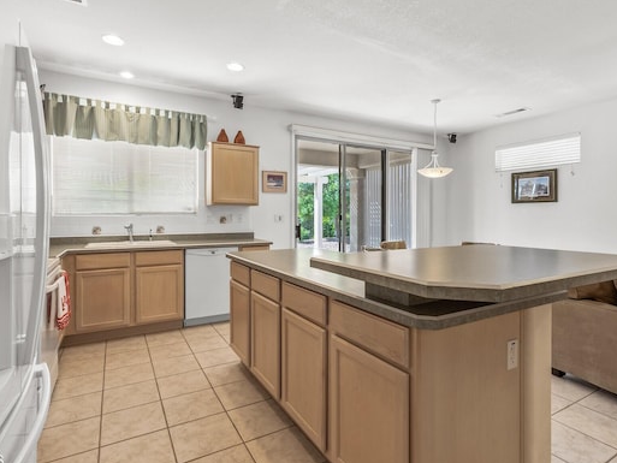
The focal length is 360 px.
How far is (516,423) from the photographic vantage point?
1469 mm

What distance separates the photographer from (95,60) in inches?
129

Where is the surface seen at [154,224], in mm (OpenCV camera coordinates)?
(-1775, -85, 4089)

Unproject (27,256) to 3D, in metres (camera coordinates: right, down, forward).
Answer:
(-0.70, 0.06, 0.88)

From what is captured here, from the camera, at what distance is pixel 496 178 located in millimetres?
5769

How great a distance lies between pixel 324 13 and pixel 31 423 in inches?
108

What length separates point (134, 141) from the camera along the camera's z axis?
3887 mm

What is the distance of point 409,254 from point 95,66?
11.6 feet

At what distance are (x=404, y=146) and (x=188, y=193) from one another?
3.65 m

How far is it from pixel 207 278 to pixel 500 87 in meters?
3.87

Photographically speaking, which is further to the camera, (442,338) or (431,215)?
(431,215)

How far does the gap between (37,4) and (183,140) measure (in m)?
1.85

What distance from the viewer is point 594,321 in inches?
96.6

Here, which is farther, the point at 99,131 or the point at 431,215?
the point at 431,215

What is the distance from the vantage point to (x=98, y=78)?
3.71 meters

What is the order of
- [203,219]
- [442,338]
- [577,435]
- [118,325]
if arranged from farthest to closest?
[203,219] → [118,325] → [577,435] → [442,338]

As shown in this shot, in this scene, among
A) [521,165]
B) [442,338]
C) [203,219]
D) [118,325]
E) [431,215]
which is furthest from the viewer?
[431,215]

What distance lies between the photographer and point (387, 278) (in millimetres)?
1174

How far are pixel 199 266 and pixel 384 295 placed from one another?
287 cm

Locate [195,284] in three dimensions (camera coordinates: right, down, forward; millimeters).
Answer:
(-1217, 567, 3833)

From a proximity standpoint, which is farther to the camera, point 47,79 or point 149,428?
point 47,79

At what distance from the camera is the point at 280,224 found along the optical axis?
492 cm

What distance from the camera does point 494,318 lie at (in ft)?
4.49
